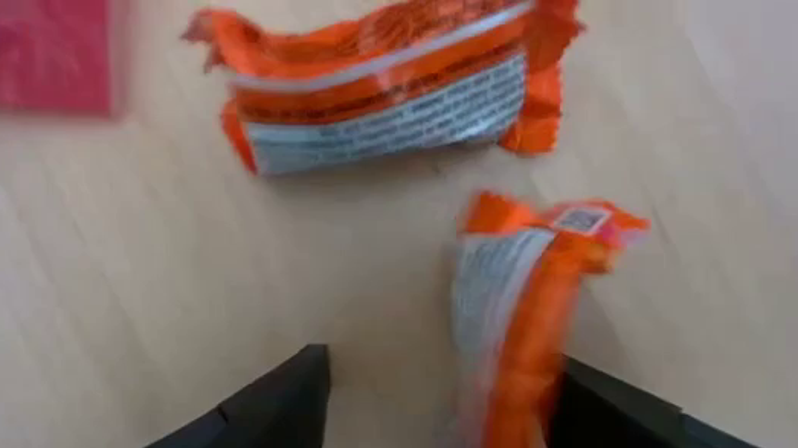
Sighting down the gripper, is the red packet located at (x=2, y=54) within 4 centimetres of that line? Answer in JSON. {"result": false}
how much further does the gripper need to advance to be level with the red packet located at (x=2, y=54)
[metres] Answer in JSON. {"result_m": 0.013}
